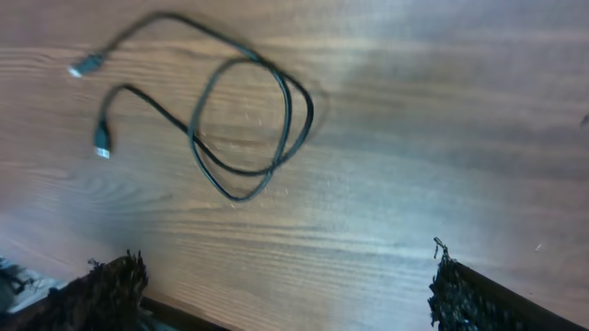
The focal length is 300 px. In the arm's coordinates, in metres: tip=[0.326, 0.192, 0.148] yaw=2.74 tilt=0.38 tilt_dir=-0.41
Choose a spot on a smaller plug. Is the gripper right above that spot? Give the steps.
Smaller plug: at (101, 133)
Where the gripper would land: (368, 132)
Error right in the picture ≈ -0.292 m
Error up in the picture ≈ -0.036 m
Picture right, in the arm's axes = (cos(yaw), sin(yaw)) = (cos(2.74), sin(2.74)) = (-0.920, 0.391)
Picture up, in the arm's axes = (-sin(yaw), cos(yaw)) = (-0.391, -0.920)
Move = error right × picture right + error up × picture up = -0.292 × (-0.920, 0.391) + (-0.036) × (-0.391, -0.920) = (0.283, -0.081) m
Goal = tip + move = (0.326, 0.192) + (0.283, -0.081) = (0.609, 0.111) m
Distance to move = √(0.283² + (-0.081)²) = 0.294 m
Lined up (within 0.02 m)? 0.294 ≥ 0.02, so no
